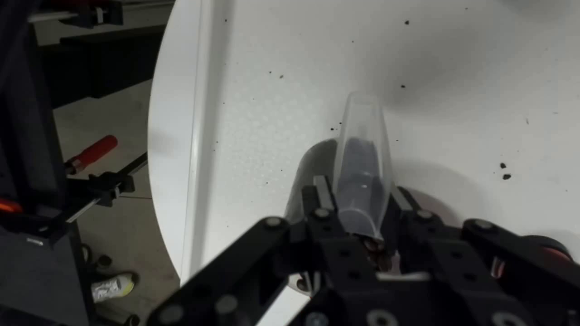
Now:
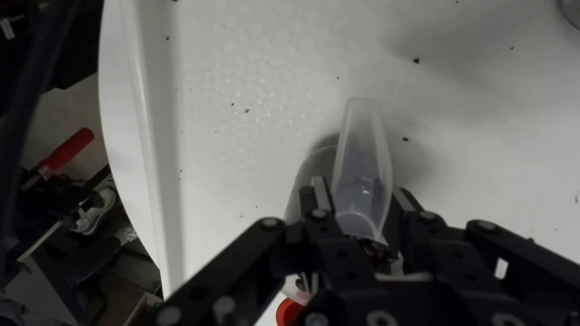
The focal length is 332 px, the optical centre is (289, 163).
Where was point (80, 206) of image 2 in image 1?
[117, 186]
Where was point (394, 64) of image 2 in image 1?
[394, 28]
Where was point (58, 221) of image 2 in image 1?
[95, 198]
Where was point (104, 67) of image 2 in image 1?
[166, 52]
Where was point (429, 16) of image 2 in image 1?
out of view
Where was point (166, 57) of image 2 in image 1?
[223, 36]
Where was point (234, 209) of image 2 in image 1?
[261, 177]
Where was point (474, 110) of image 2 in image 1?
[450, 59]
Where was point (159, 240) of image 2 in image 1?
[188, 215]
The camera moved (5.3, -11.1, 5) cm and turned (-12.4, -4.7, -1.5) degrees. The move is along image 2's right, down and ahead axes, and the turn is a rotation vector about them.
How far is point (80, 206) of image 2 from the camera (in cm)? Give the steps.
In image 1: (117, 186)
Lens distortion: small
Corrected for the turn = (117, 186) rotated by (12.4, 4.7, 1.5) degrees = (149, 110)
Disparity in y = 110 − 206 = -96 px
Pixels from centre = 110 − 163 = -53 px
Depth = (focal length × move down − pixels from centre × move ahead) ÷ disparity = (332 × (-11.1) − (-53) × 5) ÷ (-96) = (-3685.2 − (-265)) ÷ (-96) = -3420.2 ÷ (-96) = 35.6 cm
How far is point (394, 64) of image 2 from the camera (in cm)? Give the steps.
In image 1: (394, 28)
Lens distortion: small
Corrected for the turn = (394, 28) rotated by (12.4, 4.7, 1.5) degrees = (446, -68)
Disparity in y = -68 − 64 = -132 px
Pixels from centre = -68 − 163 = -231 px
Depth = (focal length × move down − pixels from centre × move ahead) ÷ disparity = (332 × (-11.1) − (-231) × 5) ÷ (-132) = (-3685.2 − (-1155)) ÷ (-132) = -2530.2 ÷ (-132) = 19.2 cm
